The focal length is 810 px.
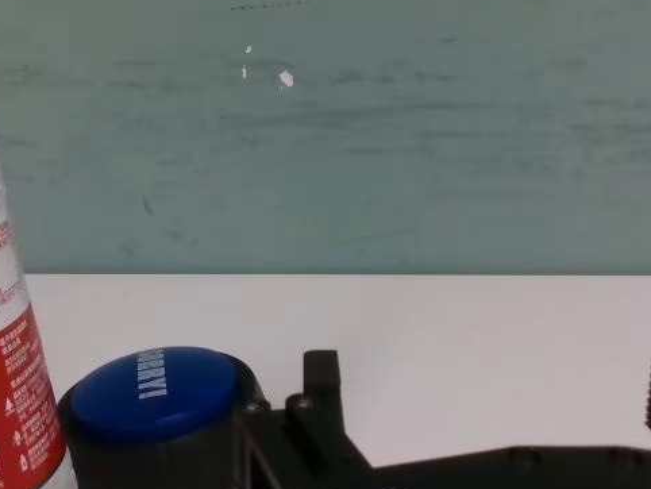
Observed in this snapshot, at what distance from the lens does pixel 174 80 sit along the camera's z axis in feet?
1.648

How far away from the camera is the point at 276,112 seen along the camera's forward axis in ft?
1.619

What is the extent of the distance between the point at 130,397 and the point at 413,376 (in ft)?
0.453

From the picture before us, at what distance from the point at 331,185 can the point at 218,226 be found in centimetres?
8.2

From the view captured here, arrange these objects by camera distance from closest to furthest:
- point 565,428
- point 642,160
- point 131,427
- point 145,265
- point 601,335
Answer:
point 131,427 < point 565,428 < point 601,335 < point 642,160 < point 145,265

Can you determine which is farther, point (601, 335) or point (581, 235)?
point (581, 235)

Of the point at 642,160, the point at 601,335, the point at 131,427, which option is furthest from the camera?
the point at 642,160

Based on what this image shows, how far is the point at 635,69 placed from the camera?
0.437 metres

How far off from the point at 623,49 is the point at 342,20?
151 mm

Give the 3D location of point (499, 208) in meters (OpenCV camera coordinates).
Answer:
(0.101, -0.021, 0.479)

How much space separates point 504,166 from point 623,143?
6.3cm

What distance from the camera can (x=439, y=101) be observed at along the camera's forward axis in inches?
18.40

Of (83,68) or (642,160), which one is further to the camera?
(83,68)

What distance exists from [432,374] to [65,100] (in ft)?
0.996

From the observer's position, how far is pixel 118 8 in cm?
49.6

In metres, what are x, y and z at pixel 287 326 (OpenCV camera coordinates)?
(-0.021, 0.045, 0.446)

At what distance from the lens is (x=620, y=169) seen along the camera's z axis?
0.456 meters

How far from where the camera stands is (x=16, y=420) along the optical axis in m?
0.243

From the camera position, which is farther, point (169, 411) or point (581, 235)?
point (581, 235)

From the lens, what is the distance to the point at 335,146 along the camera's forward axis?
491mm

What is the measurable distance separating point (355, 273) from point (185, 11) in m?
0.190

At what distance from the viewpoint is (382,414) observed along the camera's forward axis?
1.149ft

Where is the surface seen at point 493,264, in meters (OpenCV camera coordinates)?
(0.100, 0.012, 0.491)
